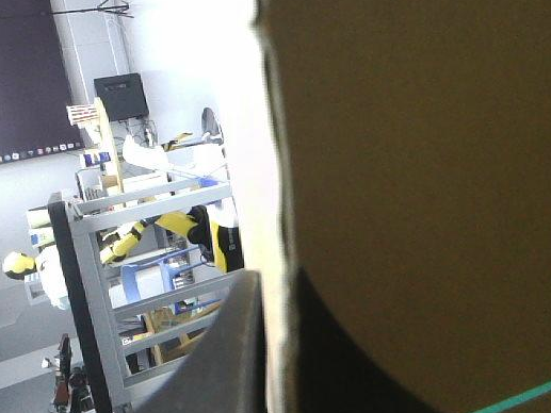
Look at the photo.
How distant is the surface at 21,367 from the surface at 160,46?
(1) 1.49m (2) 3.25m
(2) 3.25m
How distant is the surface at 204,237 from the surface at 94,226?
(1) 1.87m (2) 10.52m (3) 3.32m (4) 5.92m
(1) 1.87m
How distant is the surface at 199,133 from the surface at 67,65?
(1) 1.68m (2) 0.72m (3) 1.10m
(1) 1.68m
